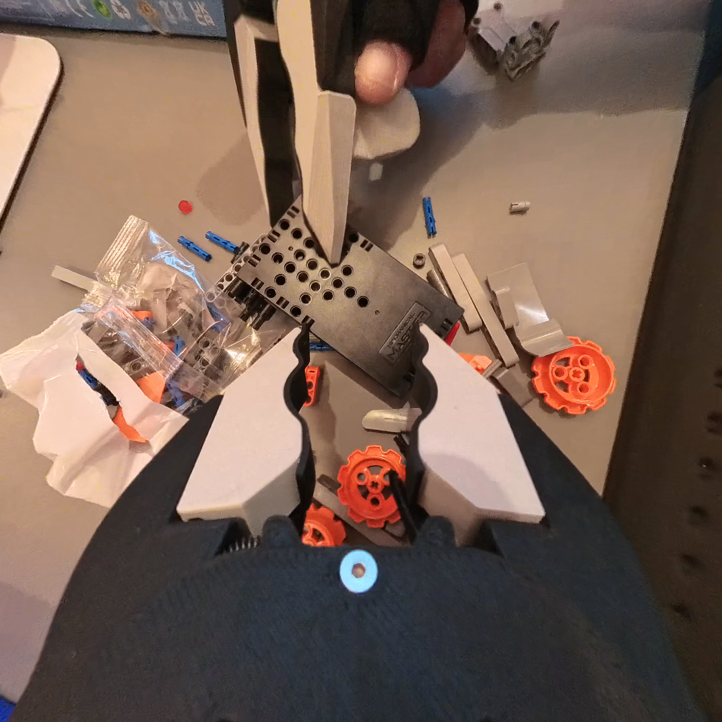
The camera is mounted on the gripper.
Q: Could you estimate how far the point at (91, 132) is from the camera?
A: Approximately 0.220 m
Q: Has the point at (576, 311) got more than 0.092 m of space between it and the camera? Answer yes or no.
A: Yes
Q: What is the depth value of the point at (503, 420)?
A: Approximately 0.083 m
